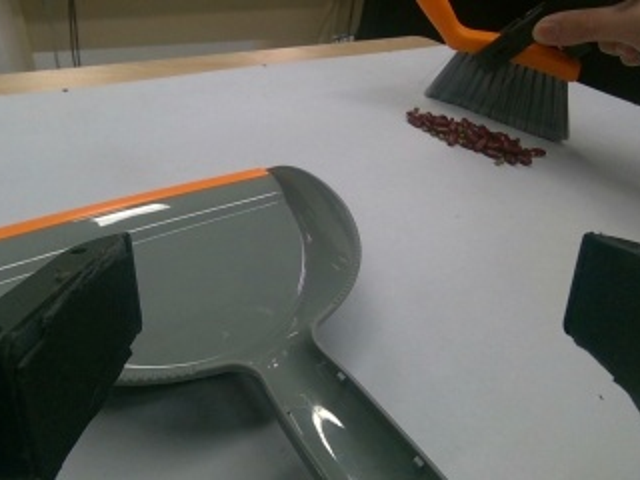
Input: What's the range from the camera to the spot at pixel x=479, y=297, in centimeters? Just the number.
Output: 23.6
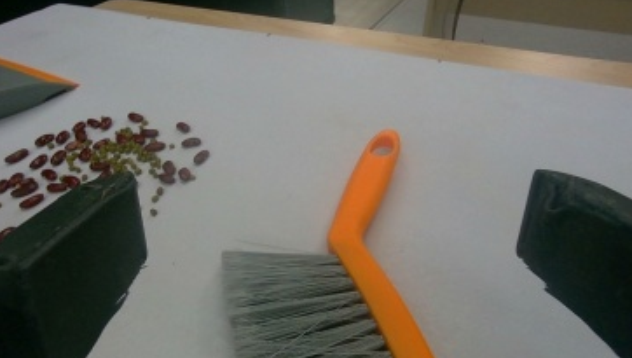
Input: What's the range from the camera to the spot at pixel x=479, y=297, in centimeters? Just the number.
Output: 19.1
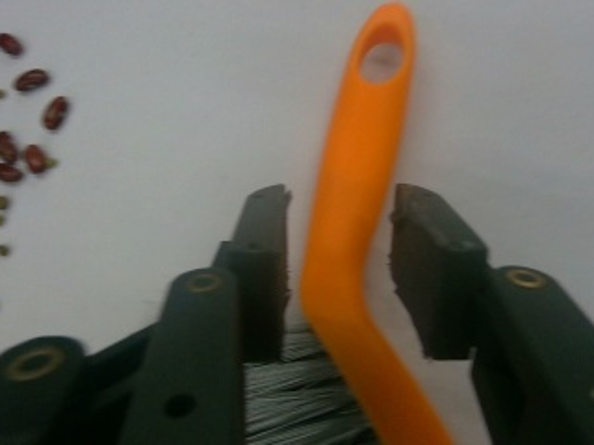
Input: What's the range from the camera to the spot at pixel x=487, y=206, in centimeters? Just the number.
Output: 13.3
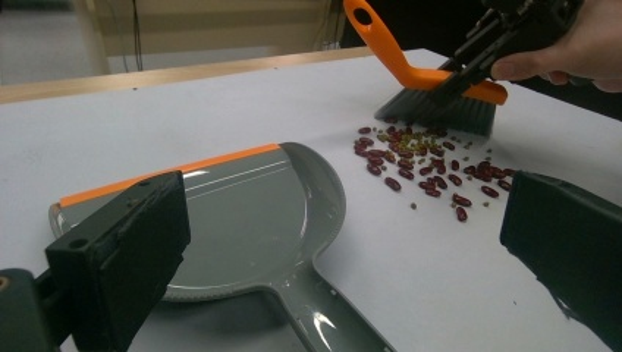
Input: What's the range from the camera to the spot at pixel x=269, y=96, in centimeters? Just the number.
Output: 40.1
